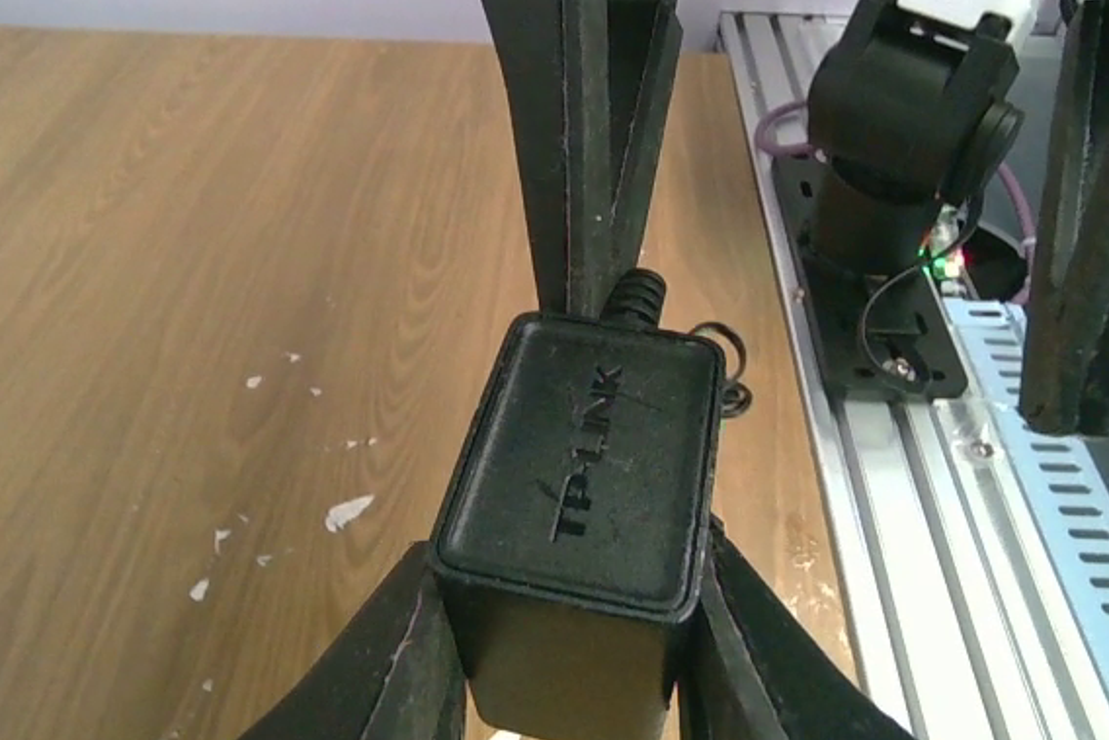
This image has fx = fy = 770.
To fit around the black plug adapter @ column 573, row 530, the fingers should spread 2.5 cm.
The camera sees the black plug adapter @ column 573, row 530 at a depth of 7.4 cm.
